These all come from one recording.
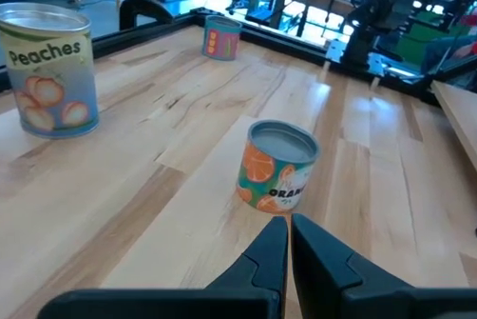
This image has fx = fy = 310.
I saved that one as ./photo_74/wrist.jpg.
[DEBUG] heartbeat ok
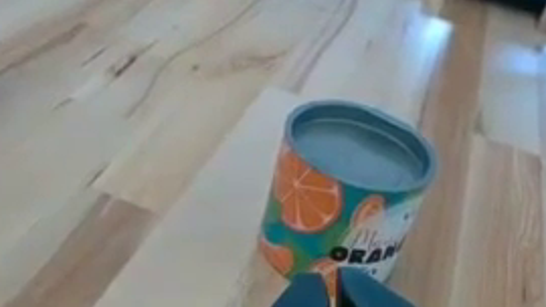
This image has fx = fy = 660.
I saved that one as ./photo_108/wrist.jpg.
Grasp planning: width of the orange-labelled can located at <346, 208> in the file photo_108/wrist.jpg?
~59 mm
